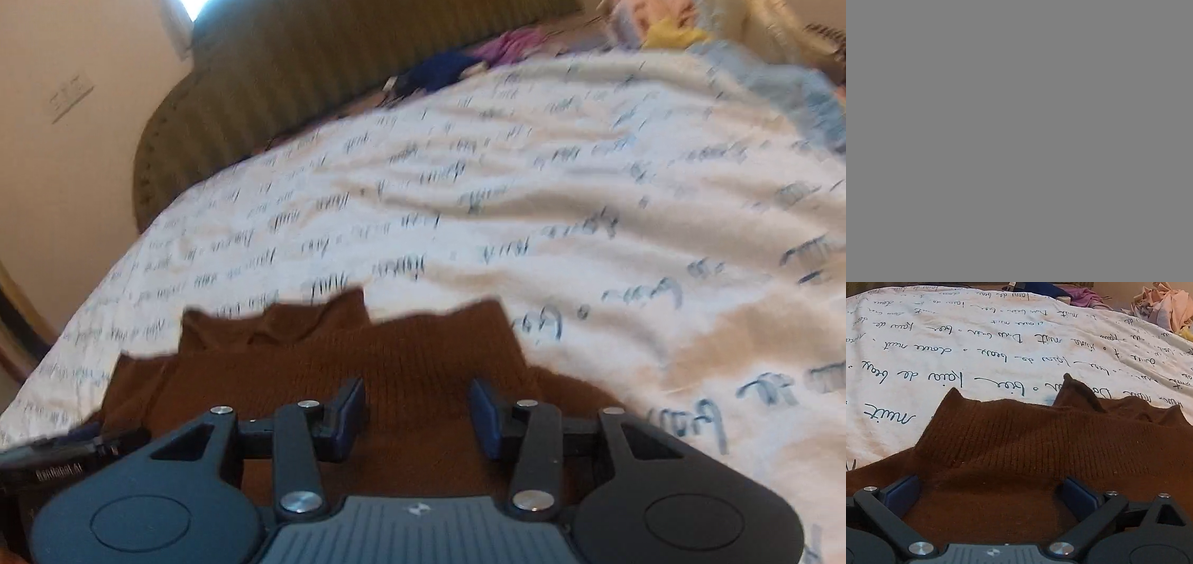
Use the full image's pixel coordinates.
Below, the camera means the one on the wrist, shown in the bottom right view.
Pixel 1091,364 — depth? Answer: About 0.314 metres from the camera.
Determine whether pixel 982,386 is positioned farther from the camera than the brown knitted sweater located at 1027,445. Answer: Yes.
From this vantage point, how far off is pixel 850,426? Answer: Roughly 0.149 metres.
Pixel 1162,452 — depth? Answer: The depth is 0.181 metres.
Say the depth of pixel 1052,358. Answer: 0.303 metres from the camera.
